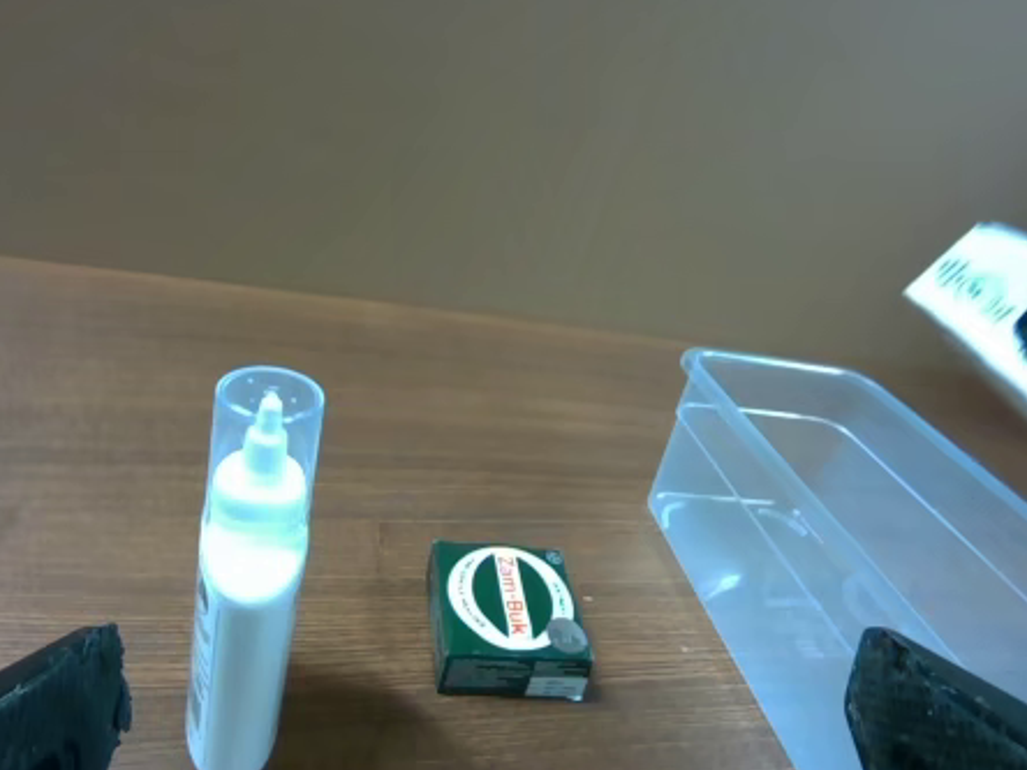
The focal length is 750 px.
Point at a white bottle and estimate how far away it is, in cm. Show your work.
Position in the image: (271, 401)
Edge pixels: (199, 572), (300, 583)
Span in pixels = √((300 − 199)² + (583 − 572)²) = 102 px
Real span ≈ 2.8 cm
Distance from the camera = focal length × real span / span in pixels = 750 × 2.8 / 102 = 20.6 cm
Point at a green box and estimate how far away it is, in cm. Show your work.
Position in the image: (514, 650)
Edge pixels: (430, 617), (581, 624)
Span in pixels = √((581 − 430)² + (624 − 617)²) = 151 px
Real span ≈ 6.3 cm
Distance from the camera = focal length × real span / span in pixels = 750 × 6.3 / 151 = 31.3 cm
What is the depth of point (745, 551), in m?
0.350
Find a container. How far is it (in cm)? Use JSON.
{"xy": [796, 523], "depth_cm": 30.7}
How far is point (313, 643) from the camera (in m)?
0.308
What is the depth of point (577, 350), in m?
0.626
